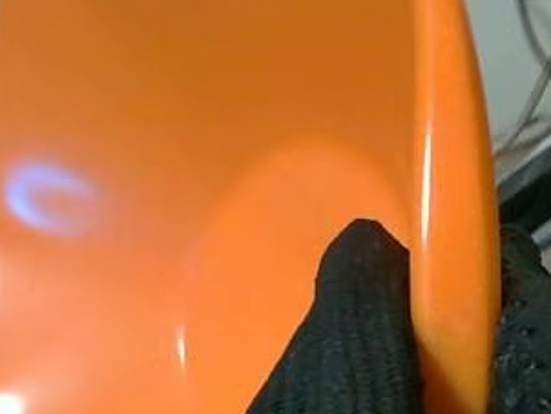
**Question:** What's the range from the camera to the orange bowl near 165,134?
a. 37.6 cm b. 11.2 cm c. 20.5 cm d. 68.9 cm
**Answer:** c

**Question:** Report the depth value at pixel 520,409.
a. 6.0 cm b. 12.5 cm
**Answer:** a

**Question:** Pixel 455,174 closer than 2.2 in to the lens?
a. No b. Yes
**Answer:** a

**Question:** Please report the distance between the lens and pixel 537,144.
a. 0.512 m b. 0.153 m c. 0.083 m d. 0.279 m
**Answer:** a

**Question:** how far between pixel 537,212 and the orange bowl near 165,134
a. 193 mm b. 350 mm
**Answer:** b

